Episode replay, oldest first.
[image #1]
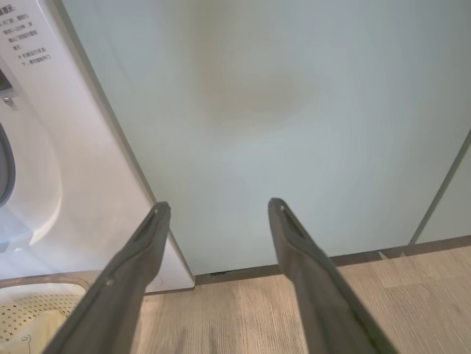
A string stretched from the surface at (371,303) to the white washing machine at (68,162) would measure 58 cm.
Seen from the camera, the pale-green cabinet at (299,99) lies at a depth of 26 cm.
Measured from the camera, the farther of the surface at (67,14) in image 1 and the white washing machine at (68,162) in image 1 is the white washing machine at (68,162) in image 1.
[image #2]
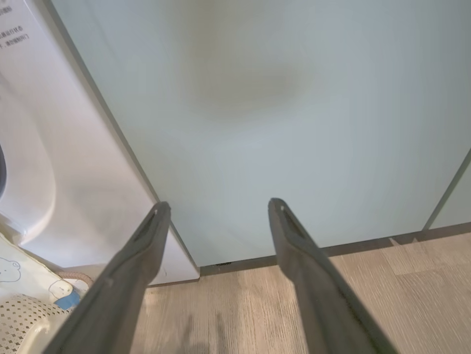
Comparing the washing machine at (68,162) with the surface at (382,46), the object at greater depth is the washing machine at (68,162).
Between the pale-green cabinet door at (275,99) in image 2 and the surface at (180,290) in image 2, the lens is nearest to the pale-green cabinet door at (275,99) in image 2.
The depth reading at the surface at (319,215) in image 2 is 39 cm.
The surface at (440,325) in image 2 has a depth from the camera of 41 cm.
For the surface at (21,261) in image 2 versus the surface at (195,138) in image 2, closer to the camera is the surface at (195,138) in image 2.
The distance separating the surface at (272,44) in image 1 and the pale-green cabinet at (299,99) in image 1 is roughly 6 cm.
